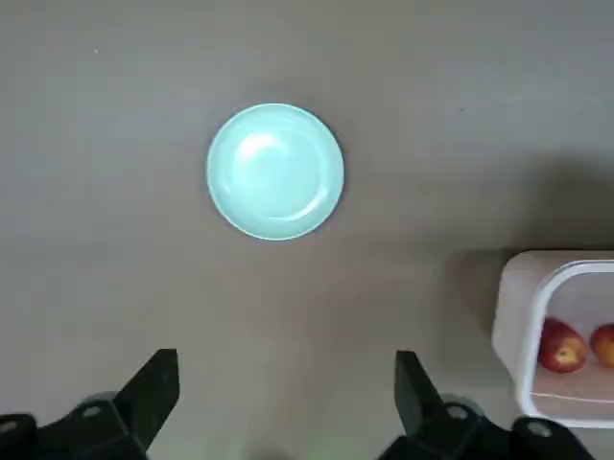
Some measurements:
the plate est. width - 20.3 cm
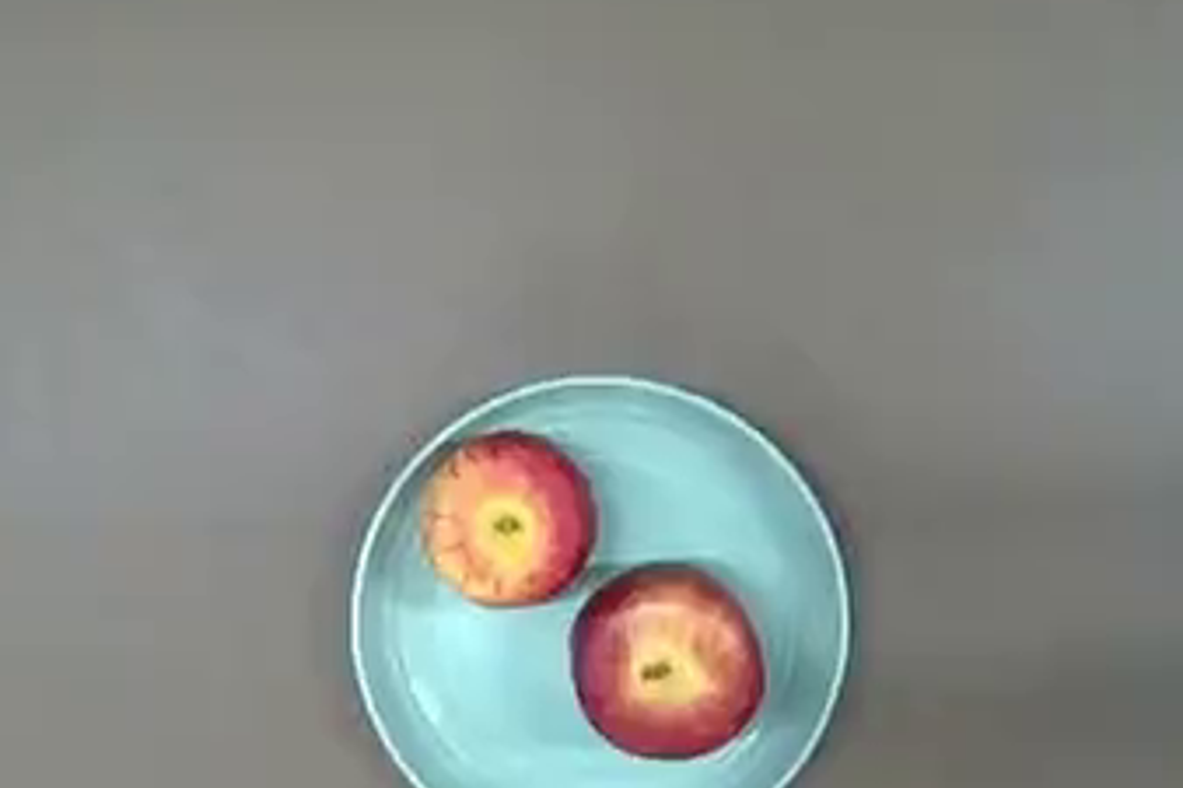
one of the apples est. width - 6.3 cm
